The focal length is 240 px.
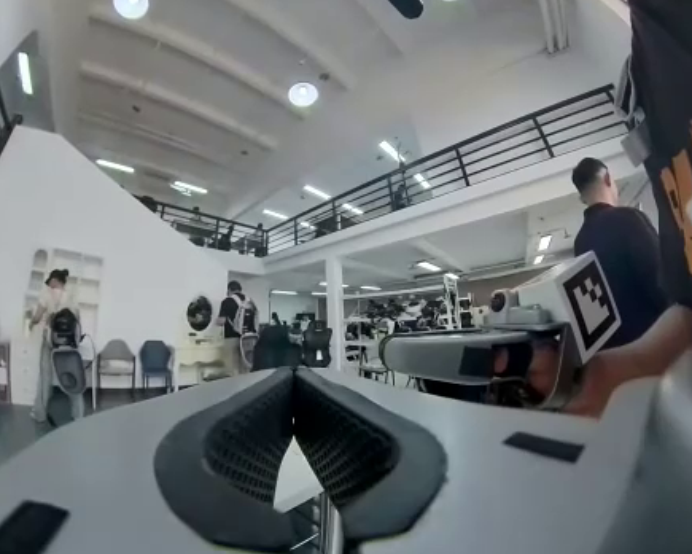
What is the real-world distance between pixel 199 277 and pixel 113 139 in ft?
13.212

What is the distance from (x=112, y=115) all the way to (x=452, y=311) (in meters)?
7.234

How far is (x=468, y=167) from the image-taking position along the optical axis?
10.769 ft

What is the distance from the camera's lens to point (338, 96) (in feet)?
12.297

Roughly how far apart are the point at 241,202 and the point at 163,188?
210.9 cm

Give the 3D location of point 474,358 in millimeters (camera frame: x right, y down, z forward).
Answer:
(92, 58, 165)

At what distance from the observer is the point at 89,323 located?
72.83 inches

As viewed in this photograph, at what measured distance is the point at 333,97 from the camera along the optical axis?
377.1 centimetres

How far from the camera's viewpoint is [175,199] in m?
4.975

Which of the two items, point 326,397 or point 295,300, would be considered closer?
point 326,397

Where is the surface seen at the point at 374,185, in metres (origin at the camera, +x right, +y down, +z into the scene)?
(0.568, -1.669, 4.290)

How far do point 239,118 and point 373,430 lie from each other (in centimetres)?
532.7

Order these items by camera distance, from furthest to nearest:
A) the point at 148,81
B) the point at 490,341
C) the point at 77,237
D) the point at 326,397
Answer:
1. the point at 148,81
2. the point at 77,237
3. the point at 490,341
4. the point at 326,397

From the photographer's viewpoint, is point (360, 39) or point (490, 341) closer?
point (490, 341)

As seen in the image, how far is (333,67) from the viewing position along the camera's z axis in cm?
321.6

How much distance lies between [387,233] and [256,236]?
10.592ft

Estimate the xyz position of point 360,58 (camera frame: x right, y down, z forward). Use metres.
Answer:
(0.439, -3.659, 3.182)

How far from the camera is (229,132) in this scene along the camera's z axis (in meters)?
4.027

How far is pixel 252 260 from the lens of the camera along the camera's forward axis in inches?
201.66

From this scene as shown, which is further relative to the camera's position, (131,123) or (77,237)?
(131,123)

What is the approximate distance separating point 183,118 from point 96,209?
276.7 cm

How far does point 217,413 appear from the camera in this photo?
65 millimetres

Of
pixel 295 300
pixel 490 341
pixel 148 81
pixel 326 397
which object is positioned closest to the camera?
pixel 326 397
